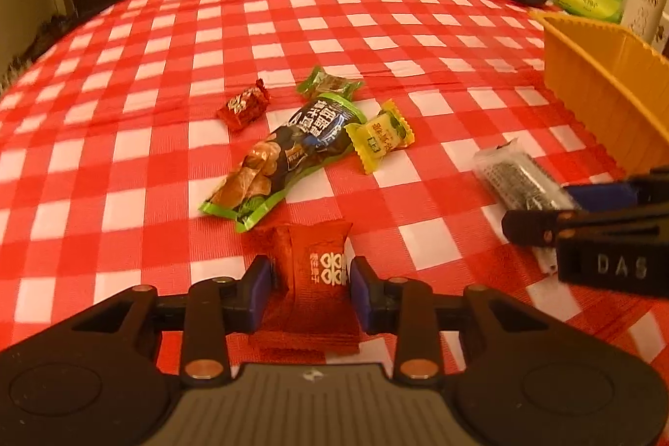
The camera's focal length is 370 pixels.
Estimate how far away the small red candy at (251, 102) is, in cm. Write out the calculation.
Physical span: about 3.7 cm
Endpoints: (225, 122), (267, 90)
Apparent span = sqrt((267 - 225)^2 + (122 - 90)^2) = 53 px
Distance = focal length * physical span / apparent span = 370 * 3.7 / 53 = 25.8 cm
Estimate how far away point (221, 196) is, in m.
0.186
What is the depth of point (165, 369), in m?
0.132
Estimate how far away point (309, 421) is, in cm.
4.8
